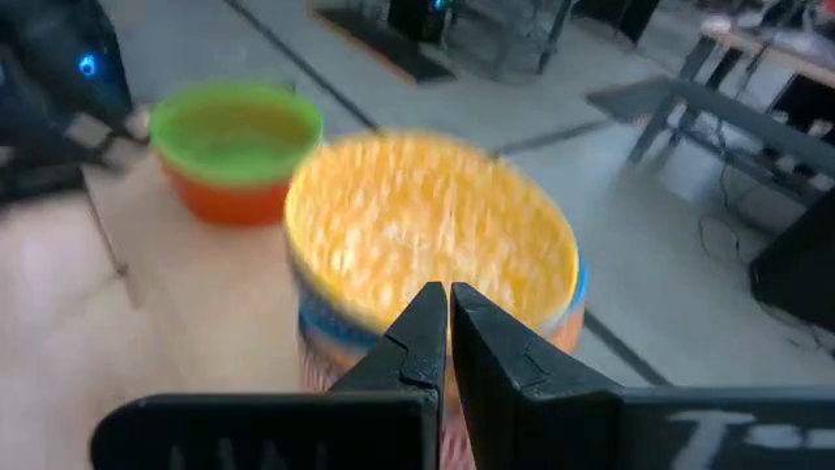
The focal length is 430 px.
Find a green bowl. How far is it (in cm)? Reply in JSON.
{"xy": [236, 131], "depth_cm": 33.7}
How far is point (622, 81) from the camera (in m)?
3.62
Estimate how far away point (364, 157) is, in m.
0.16
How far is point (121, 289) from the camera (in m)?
0.42
